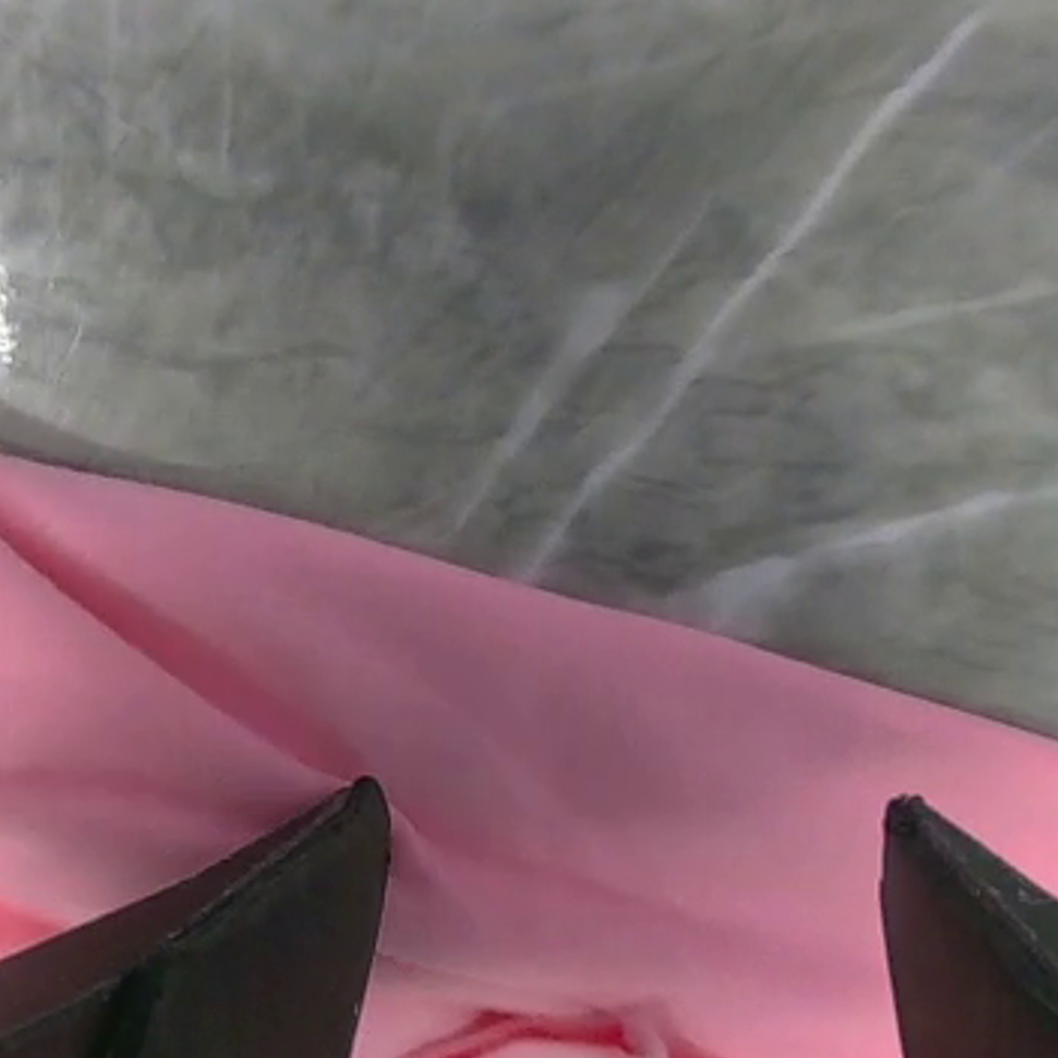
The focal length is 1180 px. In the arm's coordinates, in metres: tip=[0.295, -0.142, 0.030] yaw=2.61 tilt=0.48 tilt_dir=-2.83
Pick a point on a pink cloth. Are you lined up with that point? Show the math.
Pink cloth: pixel (25, 689)
Spot straight below the gripper: (592, 741)
Offset right in the picture ~ -0.068 m
Offset up in the picture ~ 0.020 m
Picture right, in the arm's axes = (cos(yaw), sin(yaw)) = (cos(2.61), sin(2.61)) = (-0.862, 0.507)
Picture up, in the arm's axes = (-sin(yaw), cos(yaw)) = (-0.507, -0.862)
Move = offset right * picture right + offset up * picture up = -0.068 * (-0.862, 0.507) + 0.020 * (-0.507, -0.862) = (0.048, -0.052) m
Target = tip + move = (0.295, -0.142) + (0.048, -0.052) = (0.343, -0.194) m
Distance to move = sqrt(0.048**2 + (-0.052)**2) = 0.071 m
Lined up (within 0.02 m)? 0.071 >= 0.02, so no
